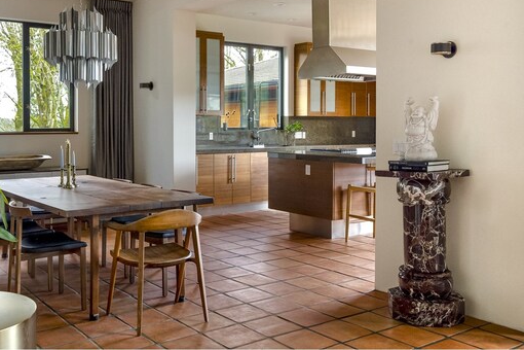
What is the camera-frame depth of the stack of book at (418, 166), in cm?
348.8
